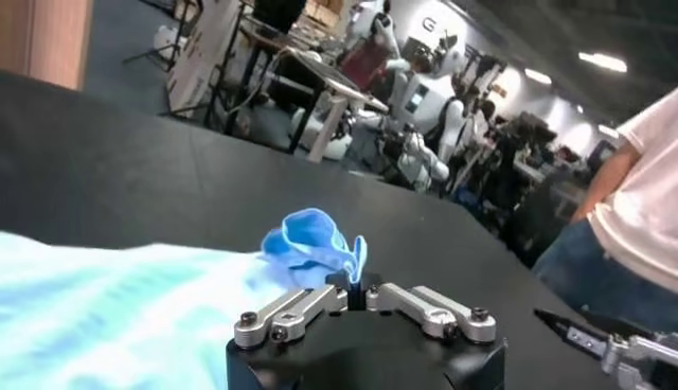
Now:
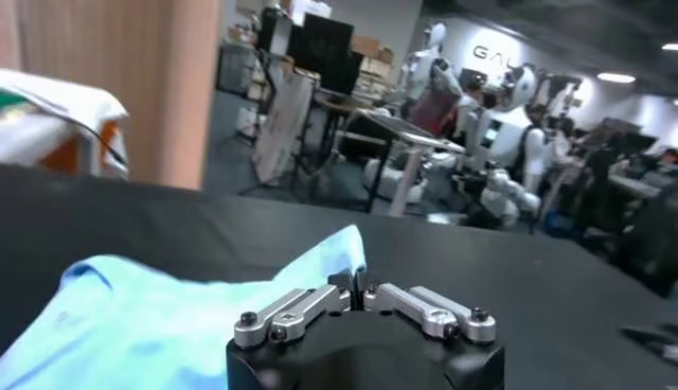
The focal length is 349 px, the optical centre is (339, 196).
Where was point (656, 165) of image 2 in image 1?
[552, 159]
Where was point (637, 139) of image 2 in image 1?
[542, 133]
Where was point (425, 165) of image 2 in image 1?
[349, 120]
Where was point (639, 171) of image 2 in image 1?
[538, 161]
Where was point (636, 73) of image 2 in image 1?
[554, 76]
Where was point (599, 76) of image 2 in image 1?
[526, 73]
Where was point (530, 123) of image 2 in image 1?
[453, 94]
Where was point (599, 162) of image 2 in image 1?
[507, 147]
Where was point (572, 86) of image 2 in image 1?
[498, 68]
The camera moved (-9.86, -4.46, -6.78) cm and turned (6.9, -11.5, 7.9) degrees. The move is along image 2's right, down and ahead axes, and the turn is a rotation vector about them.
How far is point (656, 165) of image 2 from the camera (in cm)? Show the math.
Same point in image 1: (552, 159)
Lens distortion: small
With the camera's turn undone = (552, 159) rotated by (-6.9, 11.5, -7.9) degrees = (654, 160)
Disparity in y = 160 - 165 = -5 px, too small to triangulate
Depth ≈ 337.6 cm
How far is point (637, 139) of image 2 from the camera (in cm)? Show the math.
Same point in image 1: (542, 133)
Lens distortion: small
With the camera's turn undone = (542, 133) rotated by (-6.9, 11.5, -7.9) degrees = (634, 134)
Disparity in y = 134 - 139 = -5 px, too small to triangulate
Depth ≈ 329.9 cm
